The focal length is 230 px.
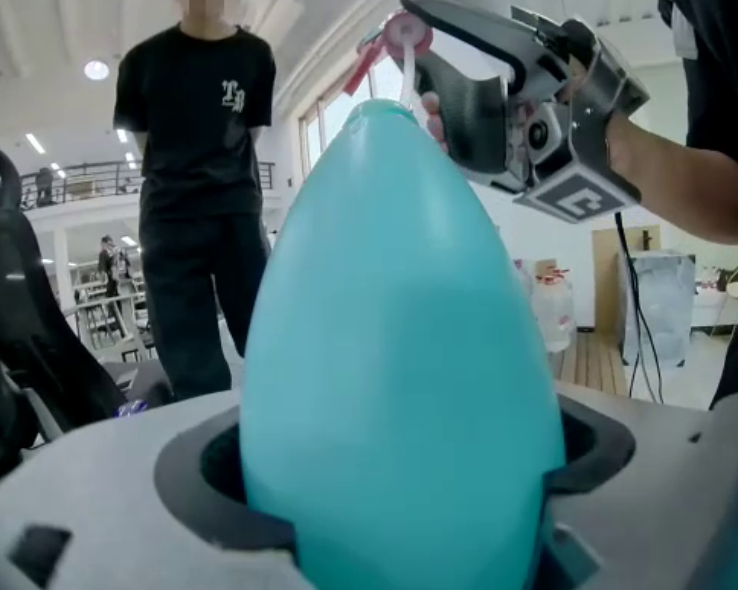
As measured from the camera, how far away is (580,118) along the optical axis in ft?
0.234

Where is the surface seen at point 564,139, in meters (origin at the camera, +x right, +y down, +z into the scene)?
(0.100, -0.081, 0.077)

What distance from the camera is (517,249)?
1.973 m

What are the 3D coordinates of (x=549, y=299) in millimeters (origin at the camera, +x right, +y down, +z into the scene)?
(1208, 54, 1267)

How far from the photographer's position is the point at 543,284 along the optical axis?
133.7 cm

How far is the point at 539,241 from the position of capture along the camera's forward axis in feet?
5.901

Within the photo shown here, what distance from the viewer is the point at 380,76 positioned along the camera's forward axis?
291.3cm

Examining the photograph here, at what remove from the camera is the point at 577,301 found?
1.602 metres

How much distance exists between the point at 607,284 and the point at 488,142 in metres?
2.325

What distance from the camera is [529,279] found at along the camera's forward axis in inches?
59.41

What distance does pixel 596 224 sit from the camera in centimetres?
133.8

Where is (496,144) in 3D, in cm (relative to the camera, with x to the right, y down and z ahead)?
(8.4, -10.3, 12.1)

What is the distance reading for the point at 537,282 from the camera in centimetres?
138.8

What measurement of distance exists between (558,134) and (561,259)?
2316 millimetres
